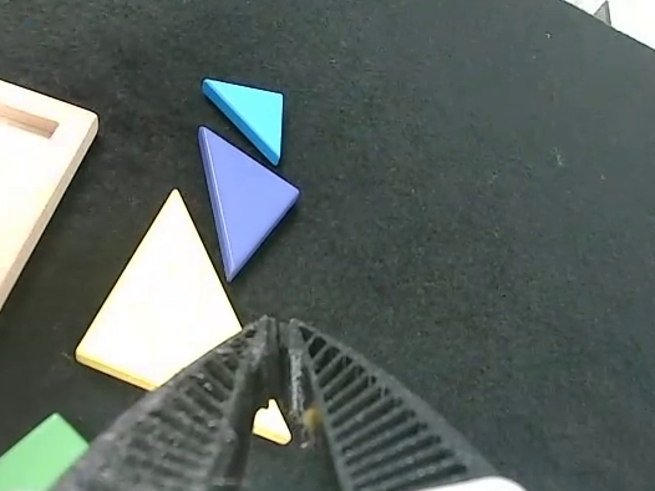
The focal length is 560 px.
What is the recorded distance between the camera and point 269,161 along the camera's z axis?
0.229 meters

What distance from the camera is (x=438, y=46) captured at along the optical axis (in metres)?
0.298

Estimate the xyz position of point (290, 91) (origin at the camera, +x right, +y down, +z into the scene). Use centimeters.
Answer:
(-1.6, -6.8, 25.0)

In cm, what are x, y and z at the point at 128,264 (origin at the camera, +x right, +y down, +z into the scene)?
(-6.6, 0.6, 18.7)

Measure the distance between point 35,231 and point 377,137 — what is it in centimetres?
14.3

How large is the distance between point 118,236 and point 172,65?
0.278 feet

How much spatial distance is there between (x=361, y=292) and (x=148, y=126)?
0.104 meters

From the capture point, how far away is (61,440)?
15.4cm

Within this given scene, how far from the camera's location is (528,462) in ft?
0.658

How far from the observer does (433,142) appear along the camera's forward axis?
10.34 inches

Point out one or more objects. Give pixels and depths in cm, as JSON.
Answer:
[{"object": "yellow triangle", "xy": [163, 295], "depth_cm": 18.6}]

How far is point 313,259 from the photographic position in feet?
0.695

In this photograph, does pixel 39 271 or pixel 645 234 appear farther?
pixel 645 234

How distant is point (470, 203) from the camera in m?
0.251

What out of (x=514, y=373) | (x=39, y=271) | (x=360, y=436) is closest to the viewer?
(x=360, y=436)

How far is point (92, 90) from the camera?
21.8cm

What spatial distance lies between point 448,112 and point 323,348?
189mm

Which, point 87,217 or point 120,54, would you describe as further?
point 120,54
